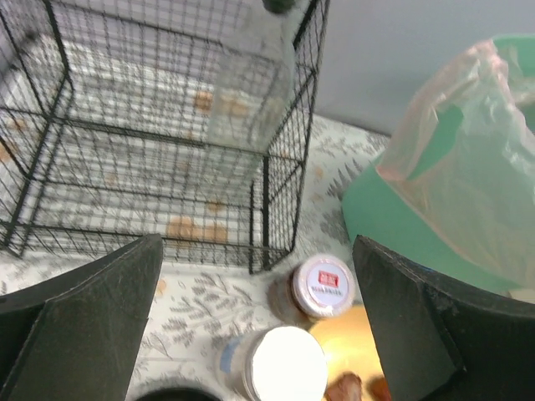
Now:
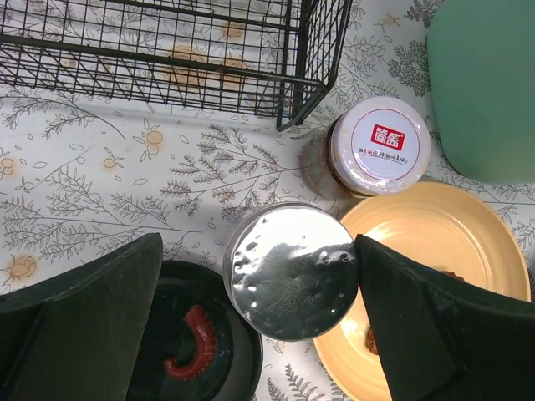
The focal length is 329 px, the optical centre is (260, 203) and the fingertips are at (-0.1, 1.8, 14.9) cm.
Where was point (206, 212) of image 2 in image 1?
[199, 342]
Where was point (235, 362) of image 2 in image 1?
out of view
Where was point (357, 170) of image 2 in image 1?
[312, 301]
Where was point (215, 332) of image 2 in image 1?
out of view
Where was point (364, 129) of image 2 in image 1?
[313, 275]
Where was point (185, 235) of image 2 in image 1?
[182, 363]
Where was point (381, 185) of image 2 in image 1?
[329, 311]
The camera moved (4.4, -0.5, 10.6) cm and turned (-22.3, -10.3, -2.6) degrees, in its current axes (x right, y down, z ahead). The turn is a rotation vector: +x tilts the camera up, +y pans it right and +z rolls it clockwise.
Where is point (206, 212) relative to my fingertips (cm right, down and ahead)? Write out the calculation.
In image 1: (199, 342)
Lens distortion: small
Corrected for the turn = (199, 342) rotated by (22.3, 10.3, 2.6) degrees = (259, 204)
Shift in x = 259 − 206 = 53 px
Pixels from centre = 259 − 260 = -1 px
Depth = (focal length × move right − pixels from centre × move ahead) / shift = (329 × 4.4 − (-1) × 10.6) / 53 = (1447.6 − (-10.6)) / 53 = 1458.2 / 53 = 27.5 cm
Right of the camera = (x − centre x) × depth / focal length = (206 − 260) × 27.5 / 329 = -4.5 cm
Down from the camera = (y − centre y) × depth / focal length = (212 − 203) × 27.5 / 329 = 0.8 cm
From the fingertips = (right, down, depth) − fingertips = (-4.5, 0.8, 27.5) − (-0.1, 1.8, 14.9) = (-4.4, -1.0, 12.6) cm
If I closed now, would that point be between the fingertips? no
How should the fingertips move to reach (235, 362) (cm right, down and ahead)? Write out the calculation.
In image 1: out of view, so can't triangulate
Depth by eye ≈ 26.2 cm
Right of the camera = (x − centre x) × depth / focal length = (235 − 260) × 26.2 / 329 = -2.0 cm
Down from the camera = (y − centre y) × depth / focal length = (362 − 203) × 26.2 / 329 = 12.7 cm
From the fingertips = (right, down, depth) − fingertips = (-2.0, 12.7, 26.2) − (-0.1, 1.8, 14.9) = (-1.9, 10.9, 11.3) cm
If I closed now, would that point be between the fingertips? no
